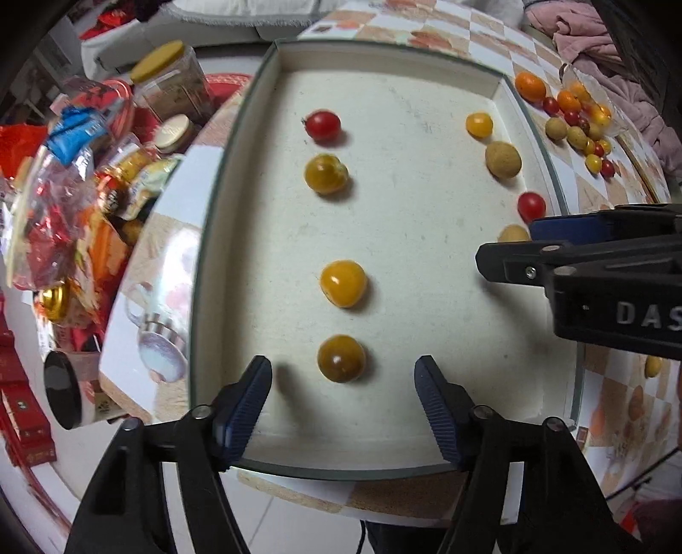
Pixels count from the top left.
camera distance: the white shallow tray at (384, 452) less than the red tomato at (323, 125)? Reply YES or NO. YES
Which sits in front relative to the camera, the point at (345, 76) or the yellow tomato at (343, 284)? the yellow tomato at (343, 284)
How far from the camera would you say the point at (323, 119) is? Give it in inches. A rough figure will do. 5 inches
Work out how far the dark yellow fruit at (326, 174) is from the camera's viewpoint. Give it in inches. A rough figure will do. 5 inches
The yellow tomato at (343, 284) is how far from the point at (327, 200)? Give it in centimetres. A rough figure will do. 6 centimetres
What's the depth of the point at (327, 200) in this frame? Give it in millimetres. 146 millimetres
